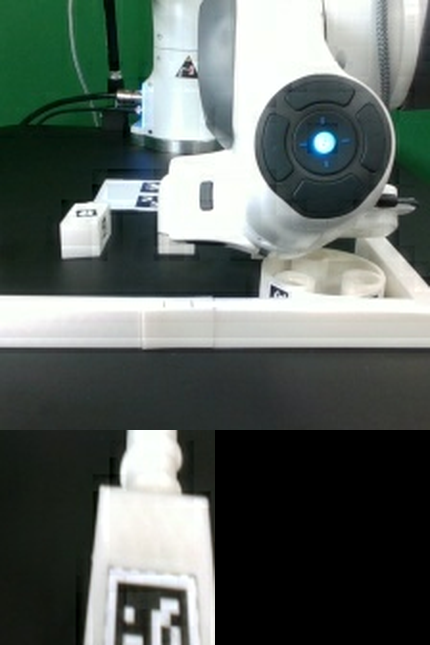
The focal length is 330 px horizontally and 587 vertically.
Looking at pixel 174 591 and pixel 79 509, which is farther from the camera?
pixel 79 509

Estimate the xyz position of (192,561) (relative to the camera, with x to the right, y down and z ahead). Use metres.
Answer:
(0.025, 0.004, 0.099)

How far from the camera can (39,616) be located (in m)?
0.132

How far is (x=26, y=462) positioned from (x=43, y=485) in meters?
0.013

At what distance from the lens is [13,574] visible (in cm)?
13.9

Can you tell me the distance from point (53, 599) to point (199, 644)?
0.214ft

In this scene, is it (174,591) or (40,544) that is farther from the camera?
(40,544)

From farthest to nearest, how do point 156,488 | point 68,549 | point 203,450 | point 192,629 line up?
point 203,450
point 68,549
point 156,488
point 192,629

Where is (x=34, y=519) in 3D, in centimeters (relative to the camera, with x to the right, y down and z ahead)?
(-3.3, -0.5, 15.1)

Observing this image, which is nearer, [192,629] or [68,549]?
[192,629]

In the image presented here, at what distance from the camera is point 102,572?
9.8 cm

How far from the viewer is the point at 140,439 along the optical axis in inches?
4.98

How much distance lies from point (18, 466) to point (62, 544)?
0.123 feet

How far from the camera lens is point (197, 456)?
0.167 meters

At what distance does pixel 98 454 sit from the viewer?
16.8 centimetres

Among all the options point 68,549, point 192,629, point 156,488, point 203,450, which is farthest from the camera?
point 203,450

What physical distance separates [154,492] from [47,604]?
51 millimetres

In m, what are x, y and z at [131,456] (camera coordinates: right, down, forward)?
(0.009, -0.017, 0.125)

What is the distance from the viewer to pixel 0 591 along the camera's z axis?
136mm

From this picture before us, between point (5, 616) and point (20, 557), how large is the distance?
17mm

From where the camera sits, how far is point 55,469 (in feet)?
0.538

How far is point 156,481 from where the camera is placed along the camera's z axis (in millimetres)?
118

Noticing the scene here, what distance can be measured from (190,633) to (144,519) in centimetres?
2.6
